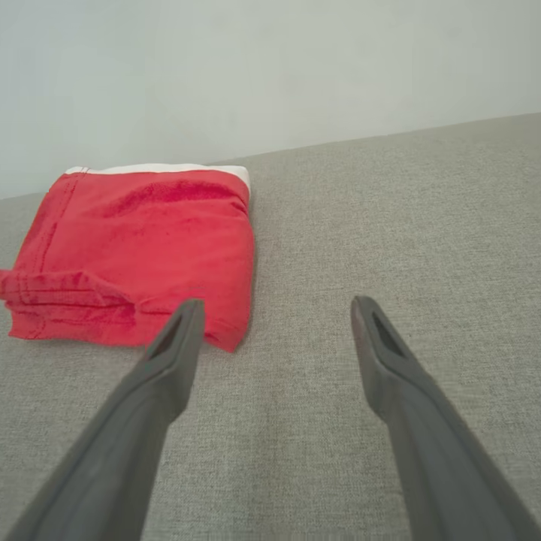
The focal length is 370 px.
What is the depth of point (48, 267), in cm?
23.5
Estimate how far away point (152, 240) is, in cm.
25.1
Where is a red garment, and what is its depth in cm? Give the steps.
Location: (137, 245)
Opposite edges: (20, 249), (252, 262)
Size in the image = sqrt((252 - 20)^2 + (262 - 249)^2) = 232 px
True size: about 16.2 cm
Distance = focal length * true size / size in the image = 370 * 16.2 / 232 = 25.8 cm
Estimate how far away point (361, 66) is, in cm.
49.8
